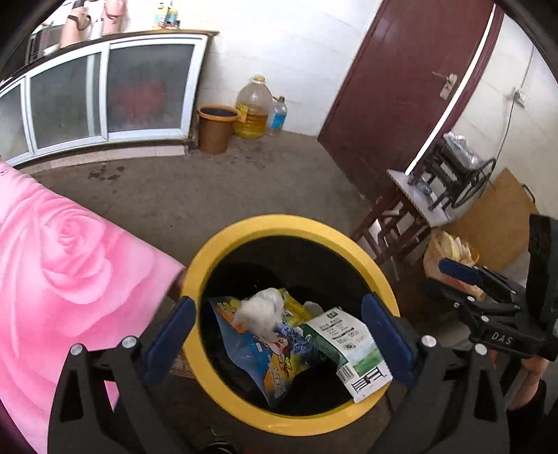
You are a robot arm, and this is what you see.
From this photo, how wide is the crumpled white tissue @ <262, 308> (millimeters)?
56 millimeters

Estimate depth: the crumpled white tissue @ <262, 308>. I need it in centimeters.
25 centimeters

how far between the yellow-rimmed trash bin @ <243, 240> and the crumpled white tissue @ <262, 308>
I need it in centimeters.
9 centimeters

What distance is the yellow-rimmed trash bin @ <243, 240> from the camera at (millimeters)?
264 millimeters

